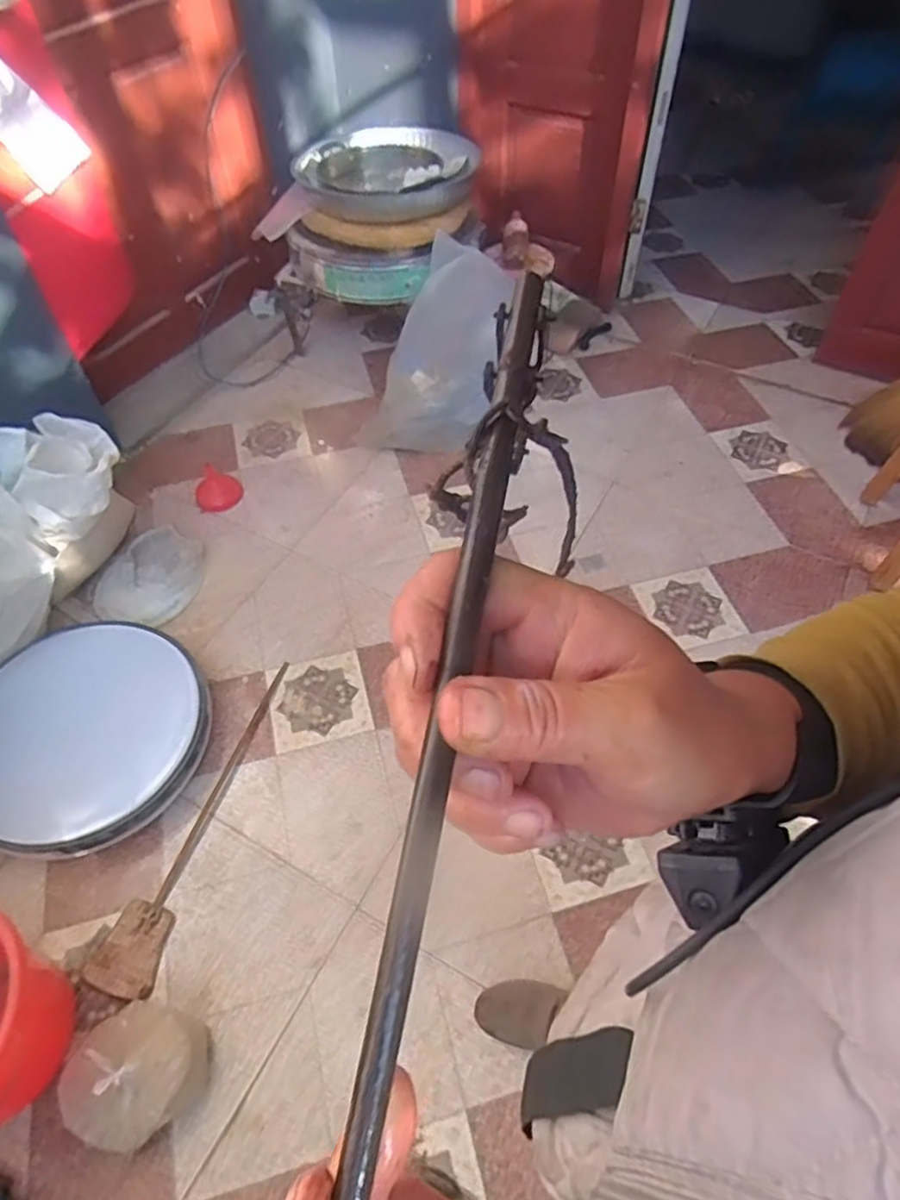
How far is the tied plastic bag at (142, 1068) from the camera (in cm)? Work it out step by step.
Edge pixels: (66, 1128), (200, 1021)
Real size ≈ 25.4 cm
Size in pixels = √((200 − 66)² + (1128 − 1021)²) = 171 px
Focal length ≈ 690 px
Distance = focal length × real size / size in pixels = 690 × 25.4 / 171 = 102.5 cm
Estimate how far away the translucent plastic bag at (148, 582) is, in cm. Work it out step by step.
Edge pixels: (97, 578), (203, 577)
Real size ≈ 25.4 cm
Size in pixels = √((203 − 97)² + (578 − 577)²) = 106 px
Distance = focal length × real size / size in pixels = 690 × 25.4 / 106 = 165.3 cm
